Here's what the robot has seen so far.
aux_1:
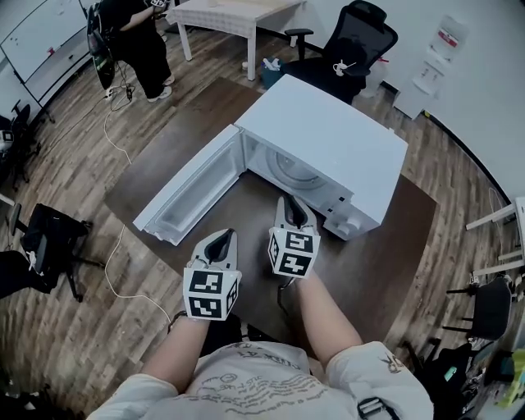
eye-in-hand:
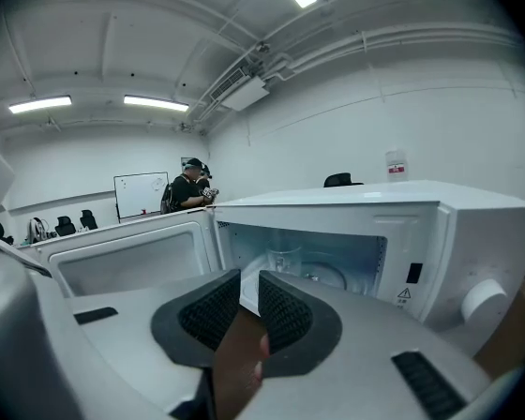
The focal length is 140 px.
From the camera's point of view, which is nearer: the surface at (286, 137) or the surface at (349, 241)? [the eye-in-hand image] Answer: surface at (349, 241)
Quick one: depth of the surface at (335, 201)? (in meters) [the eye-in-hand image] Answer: 0.13
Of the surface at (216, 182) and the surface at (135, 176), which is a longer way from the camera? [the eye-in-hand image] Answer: surface at (216, 182)
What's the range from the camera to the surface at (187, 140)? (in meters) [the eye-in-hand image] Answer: 3.55
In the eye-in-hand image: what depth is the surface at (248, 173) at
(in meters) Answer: 3.12
